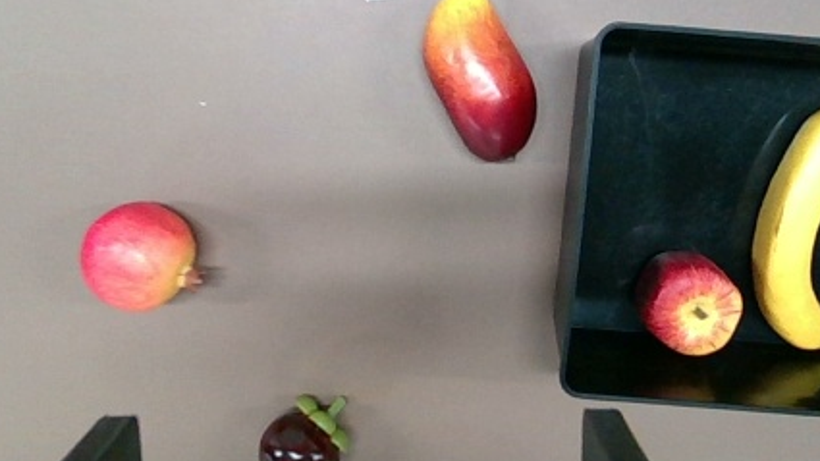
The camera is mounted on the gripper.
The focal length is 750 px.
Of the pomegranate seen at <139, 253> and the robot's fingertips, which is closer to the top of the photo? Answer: The pomegranate seen at <139, 253>
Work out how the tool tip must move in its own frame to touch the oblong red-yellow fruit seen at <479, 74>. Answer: 54 mm right; 81 mm up; 348 mm forward
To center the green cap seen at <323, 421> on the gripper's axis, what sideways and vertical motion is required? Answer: 58 mm left; 179 mm down
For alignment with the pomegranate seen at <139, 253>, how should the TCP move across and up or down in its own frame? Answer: 179 mm left; 42 mm down
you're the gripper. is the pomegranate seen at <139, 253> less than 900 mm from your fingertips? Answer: Yes
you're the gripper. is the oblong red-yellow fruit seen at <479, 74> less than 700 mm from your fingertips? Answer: Yes
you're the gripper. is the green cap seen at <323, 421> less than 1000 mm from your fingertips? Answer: Yes
